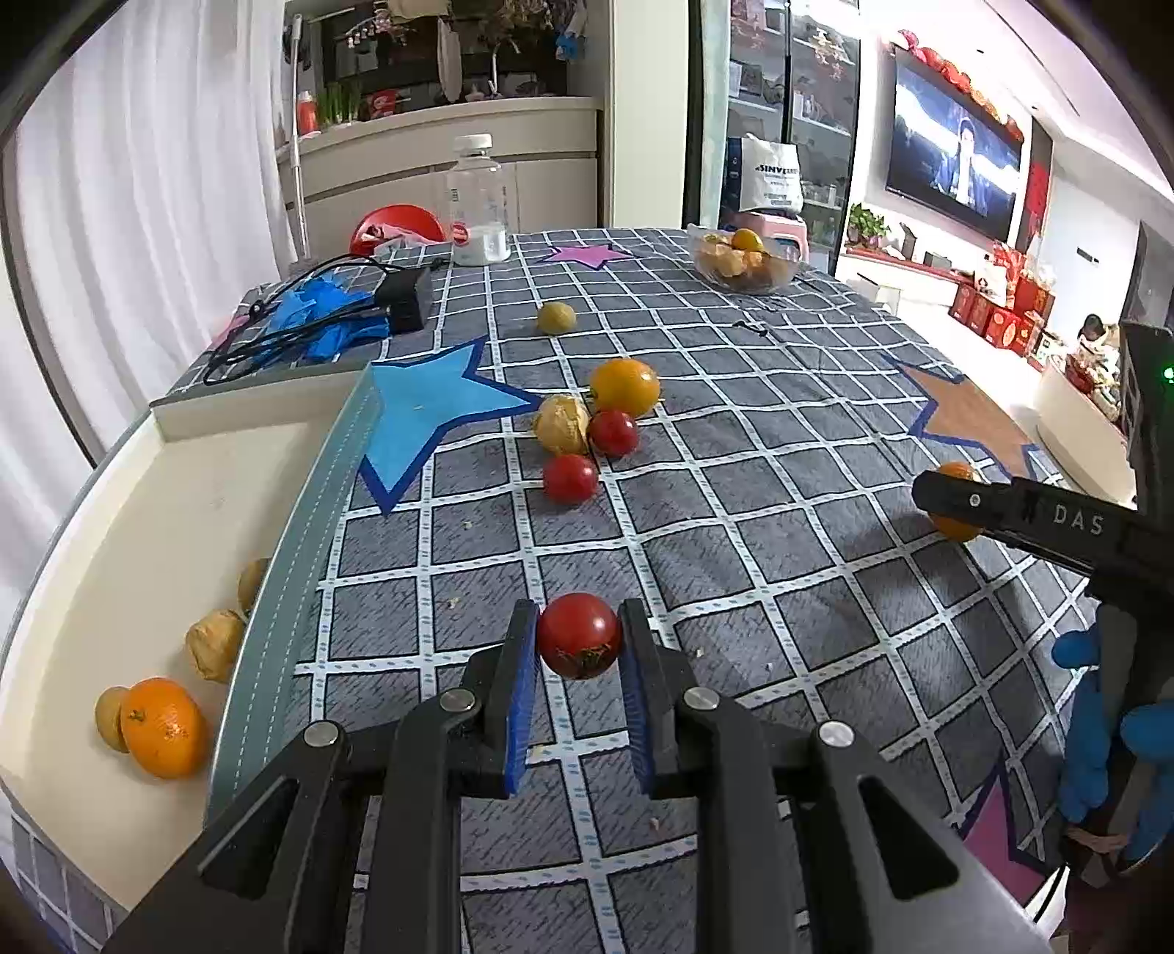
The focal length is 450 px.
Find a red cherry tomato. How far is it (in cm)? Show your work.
Position in the image: (577, 627)
Endpoints: (578, 593), (578, 679)
Size in the image = 679 − 593 = 86 px
Real size ≈ 2.2 cm
Depth = focal length × real size ÷ size in the image = 450 × 2.2 ÷ 86 = 11.5 cm
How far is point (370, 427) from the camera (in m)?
0.230
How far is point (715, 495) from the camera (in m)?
0.199
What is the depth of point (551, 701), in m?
0.134
